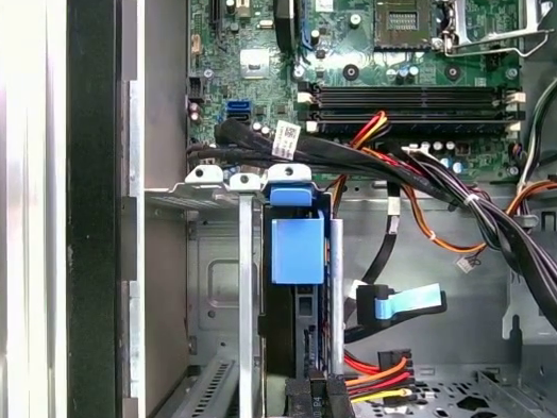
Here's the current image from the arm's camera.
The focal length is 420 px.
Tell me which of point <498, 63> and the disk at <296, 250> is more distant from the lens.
point <498, 63>

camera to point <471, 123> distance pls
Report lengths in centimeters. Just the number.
28.4

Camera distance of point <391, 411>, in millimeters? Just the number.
259

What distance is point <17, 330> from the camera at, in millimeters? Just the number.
330

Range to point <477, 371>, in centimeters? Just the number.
30.9

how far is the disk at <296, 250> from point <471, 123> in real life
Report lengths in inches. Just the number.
7.3

